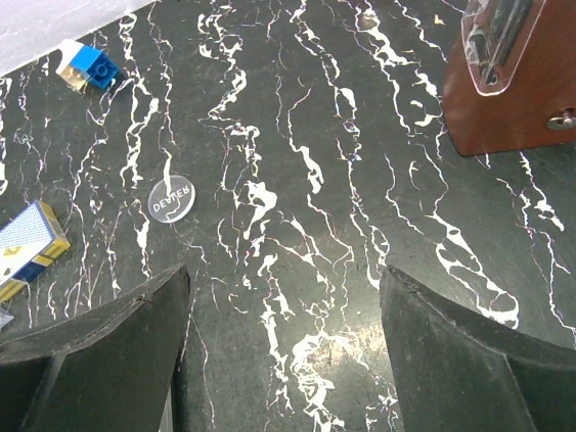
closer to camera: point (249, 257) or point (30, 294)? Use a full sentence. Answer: From the camera's viewpoint, the closer of point (249, 257) and point (30, 294) is point (249, 257).
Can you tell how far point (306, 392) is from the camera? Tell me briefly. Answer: In camera coordinates, point (306, 392) has a depth of 29.4 centimeters.
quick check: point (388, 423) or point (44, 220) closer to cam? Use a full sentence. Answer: The nearer to the camera, of point (388, 423) and point (44, 220), is point (388, 423).
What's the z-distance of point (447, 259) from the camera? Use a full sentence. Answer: In this image, the depth of point (447, 259) is roughly 30.3 centimeters.
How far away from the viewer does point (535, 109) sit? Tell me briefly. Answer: By my estimate, point (535, 109) is 28.0 centimeters from the camera.
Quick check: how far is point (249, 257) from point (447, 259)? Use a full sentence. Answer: The vector from point (249, 257) to point (447, 259) has a length of 16.2 centimeters.
